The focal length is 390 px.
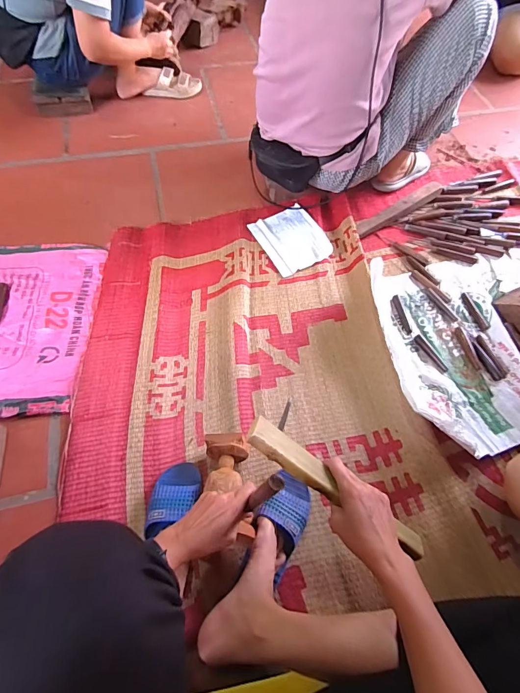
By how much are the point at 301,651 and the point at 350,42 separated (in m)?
1.028

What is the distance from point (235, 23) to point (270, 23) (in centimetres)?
113.5

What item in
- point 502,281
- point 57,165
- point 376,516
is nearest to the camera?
point 376,516

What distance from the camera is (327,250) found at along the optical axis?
1.025 m

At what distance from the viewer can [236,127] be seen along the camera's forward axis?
4.493 ft

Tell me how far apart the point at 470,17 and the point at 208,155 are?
2.369ft

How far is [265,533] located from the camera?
62.9 centimetres

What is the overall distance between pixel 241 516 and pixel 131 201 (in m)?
0.937

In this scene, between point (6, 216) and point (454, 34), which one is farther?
point (6, 216)

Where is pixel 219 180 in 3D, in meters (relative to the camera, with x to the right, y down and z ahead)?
(-0.125, -0.506, 1.180)

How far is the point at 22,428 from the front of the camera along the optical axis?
771 millimetres

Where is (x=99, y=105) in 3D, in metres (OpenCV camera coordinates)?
(-0.559, -0.843, 1.351)

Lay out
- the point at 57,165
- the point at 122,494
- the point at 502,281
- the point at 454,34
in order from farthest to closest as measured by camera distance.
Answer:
the point at 57,165
the point at 502,281
the point at 454,34
the point at 122,494

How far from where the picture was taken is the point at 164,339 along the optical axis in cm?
87.6

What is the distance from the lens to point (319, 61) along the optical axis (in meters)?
0.796

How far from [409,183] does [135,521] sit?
117.7 cm

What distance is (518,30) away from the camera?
55.00 inches

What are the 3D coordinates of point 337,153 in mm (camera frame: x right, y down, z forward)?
(185, -463, 927)

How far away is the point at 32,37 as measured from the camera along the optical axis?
1.132 metres

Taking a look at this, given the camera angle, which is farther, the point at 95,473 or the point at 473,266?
the point at 473,266

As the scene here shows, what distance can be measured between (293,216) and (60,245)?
63.3 cm

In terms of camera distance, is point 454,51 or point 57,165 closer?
point 454,51

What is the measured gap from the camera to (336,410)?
0.818 metres
